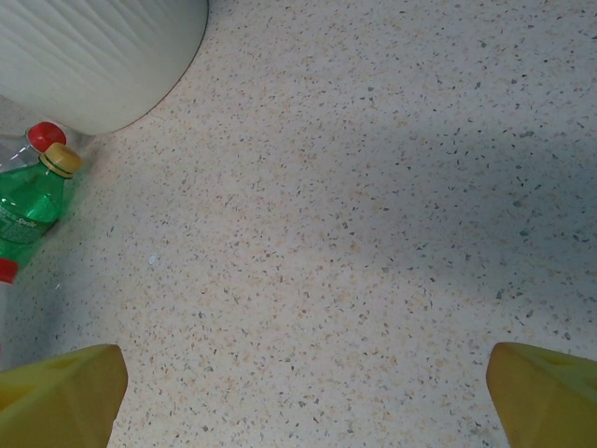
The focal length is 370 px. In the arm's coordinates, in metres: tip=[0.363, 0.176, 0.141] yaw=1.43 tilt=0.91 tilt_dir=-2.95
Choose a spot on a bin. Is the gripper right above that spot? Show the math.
Bin: at (94, 56)
Where the gripper would land: (392, 369)
Error right in the image ≈ -0.204 m
Error up in the image ≈ 0.240 m
Image right, in the arm's axes = (cos(yaw), sin(yaw)) = (cos(1.43), sin(1.43)) = (0.140, 0.990)
Image up, in the arm's axes = (-sin(yaw), cos(yaw)) = (-0.990, 0.140)
Move = error right * image right + error up * image up = -0.204 * (0.140, 0.990) + 0.240 * (-0.990, 0.140) = (-0.266, -0.168) m
New position = tip + move = (0.363, 0.176) + (-0.266, -0.168) = (0.097, 0.008) m
Length of the move = sqrt((-0.266)^2 + (-0.168)^2) = 0.315 m
Lined up (within 0.02 m)? 0.315 >= 0.02, so no
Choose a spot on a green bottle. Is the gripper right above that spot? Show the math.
Green bottle: at (23, 210)
Where the gripper would land: (392, 369)
Error right in the image ≈ -0.313 m
Error up in the image ≈ 0.137 m
Image right, in the arm's axes = (cos(yaw), sin(yaw)) = (cos(1.43), sin(1.43)) = (0.140, 0.990)
Image up, in the arm's axes = (-sin(yaw), cos(yaw)) = (-0.990, 0.140)
Move = error right * image right + error up * image up = -0.313 * (0.140, 0.990) + 0.137 * (-0.990, 0.140) = (-0.179, -0.291) m
New position = tip + move = (0.363, 0.176) + (-0.179, -0.291) = (0.184, -0.115) m
Length of the move = sqrt((-0.179)^2 + (-0.291)^2) = 0.342 m
Lined up (within 0.02 m)? 0.342 >= 0.02, so no
